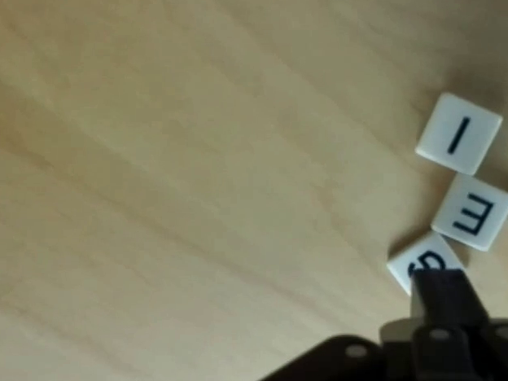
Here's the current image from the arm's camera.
Is one of the tiles small enough across to fit a 4.1 centimetres opening?
Options: Yes | No

Yes

